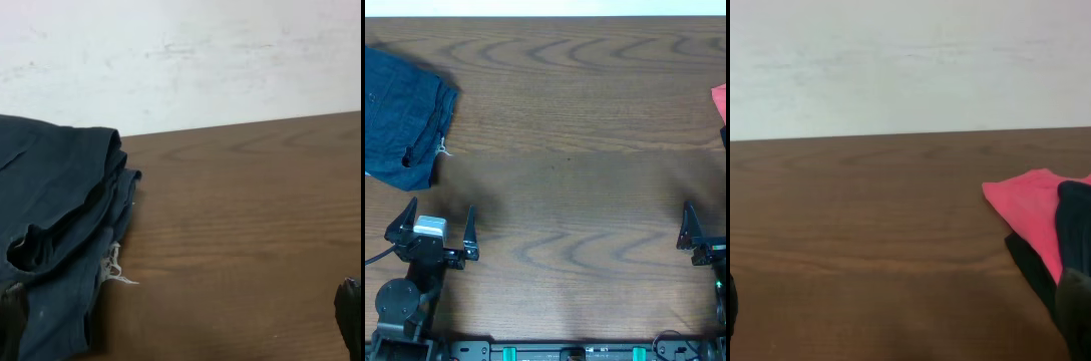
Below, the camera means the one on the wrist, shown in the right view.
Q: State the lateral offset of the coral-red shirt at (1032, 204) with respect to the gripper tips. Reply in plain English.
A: The left-right offset of the coral-red shirt at (1032, 204) with respect to the end effector is 16 cm to the right.
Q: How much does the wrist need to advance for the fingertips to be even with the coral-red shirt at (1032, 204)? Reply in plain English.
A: Moving straight along its axis, the tool tip reaches the level of the coral-red shirt at (1032, 204) after 25 cm.
